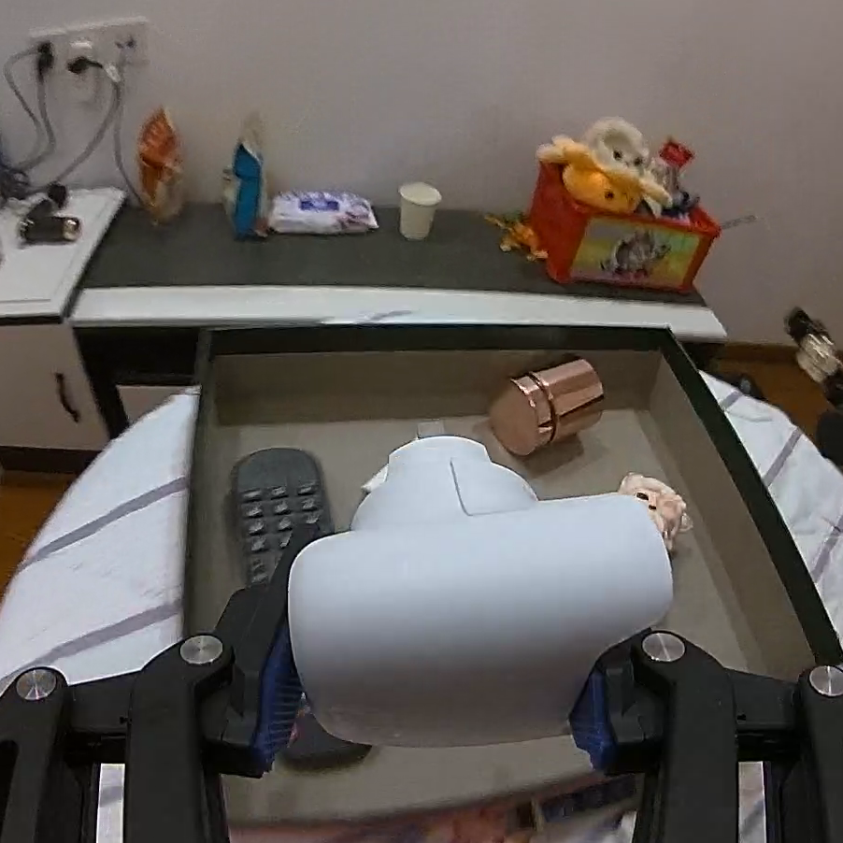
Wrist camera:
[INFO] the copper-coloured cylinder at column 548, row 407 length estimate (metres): 0.069
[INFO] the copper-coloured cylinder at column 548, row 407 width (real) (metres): 0.044
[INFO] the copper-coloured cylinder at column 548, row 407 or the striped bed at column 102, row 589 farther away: copper-coloured cylinder
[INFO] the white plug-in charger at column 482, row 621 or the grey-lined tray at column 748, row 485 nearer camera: white plug-in charger
